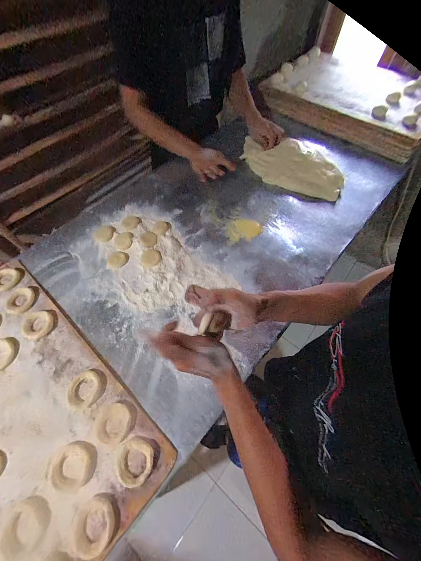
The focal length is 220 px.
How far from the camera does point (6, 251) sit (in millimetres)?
1411

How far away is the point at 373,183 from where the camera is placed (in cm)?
71.1

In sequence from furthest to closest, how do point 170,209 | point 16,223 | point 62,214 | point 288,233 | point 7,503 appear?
point 62,214, point 16,223, point 170,209, point 288,233, point 7,503

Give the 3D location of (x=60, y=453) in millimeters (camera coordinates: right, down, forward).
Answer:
(-260, 301, 391)

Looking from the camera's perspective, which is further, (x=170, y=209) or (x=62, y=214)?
(x=62, y=214)

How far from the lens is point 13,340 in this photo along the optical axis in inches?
19.06

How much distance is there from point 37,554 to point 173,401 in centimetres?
27.6

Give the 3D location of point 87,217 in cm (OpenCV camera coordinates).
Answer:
(-36.1, -18.5, 66.0)

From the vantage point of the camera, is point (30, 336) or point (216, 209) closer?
point (30, 336)

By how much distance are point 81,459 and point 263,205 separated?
2.344ft

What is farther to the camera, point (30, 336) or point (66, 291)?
point (66, 291)

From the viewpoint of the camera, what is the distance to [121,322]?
511 millimetres

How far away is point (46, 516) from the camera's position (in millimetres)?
354

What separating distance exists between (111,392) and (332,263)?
22.60 inches

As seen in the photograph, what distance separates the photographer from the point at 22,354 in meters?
0.47

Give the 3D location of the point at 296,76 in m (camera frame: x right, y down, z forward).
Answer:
(0.315, -0.751, 0.826)

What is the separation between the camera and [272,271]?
55.1 centimetres

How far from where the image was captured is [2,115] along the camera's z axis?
3.528ft

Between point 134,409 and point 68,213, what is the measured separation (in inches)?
63.85

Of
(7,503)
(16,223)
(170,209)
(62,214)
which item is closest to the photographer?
(7,503)

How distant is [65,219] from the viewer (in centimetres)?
160.7

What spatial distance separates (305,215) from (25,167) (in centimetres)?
153.3

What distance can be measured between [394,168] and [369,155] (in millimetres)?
91
